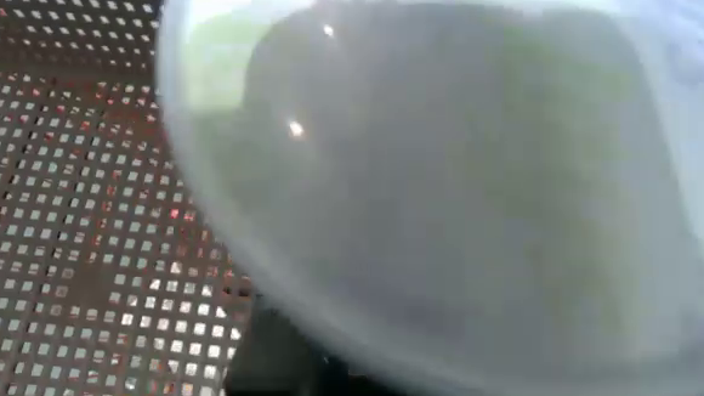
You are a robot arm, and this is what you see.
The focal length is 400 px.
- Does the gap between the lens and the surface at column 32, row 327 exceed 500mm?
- No.
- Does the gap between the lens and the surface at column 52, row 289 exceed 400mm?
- No.
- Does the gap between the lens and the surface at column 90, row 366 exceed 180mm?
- Yes.
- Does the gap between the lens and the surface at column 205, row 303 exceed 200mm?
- Yes.
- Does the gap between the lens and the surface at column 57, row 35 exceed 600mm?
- No.
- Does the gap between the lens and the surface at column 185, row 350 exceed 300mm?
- No.
